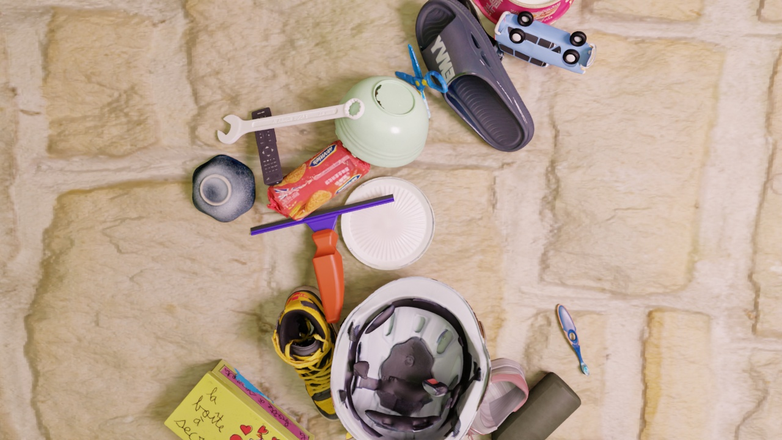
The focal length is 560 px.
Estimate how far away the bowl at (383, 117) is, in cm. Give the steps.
Opposite edges: (334, 121), (429, 122)
Physical size across the view ≈ 14.3 cm
Size in the image = √((429 - 334)² + (122 - 121)²) = 95 px
Depth = focal length · physical size / size in the image = 560 · 14.3 / 95 = 84.3 cm
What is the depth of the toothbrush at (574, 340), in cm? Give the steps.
Opposite edges: (558, 304), (588, 375)
Physical size across the view ≈ 13.2 cm
Size in the image = √((588 - 558)² + (375 - 304)²) = 77 px
Depth = focal length · physical size / size in the image = 560 · 13.2 / 77 = 96.0 cm
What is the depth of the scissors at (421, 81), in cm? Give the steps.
Opposite edges: (407, 45), (445, 93)
Physical size across the view ≈ 9.6 cm
Size in the image = √((445 - 407)² + (93 - 45)²) = 61 px
Depth = focal length · physical size / size in the image = 560 · 9.6 / 61 = 88.1 cm
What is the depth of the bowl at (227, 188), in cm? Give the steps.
Opposite edges: (223, 154), (223, 222)
Physical size across the view ≈ 11.0 cm
Size in the image = 222 - 154 = 68 px
Depth = focal length · physical size / size in the image = 560 · 11.0 / 68 = 90.6 cm
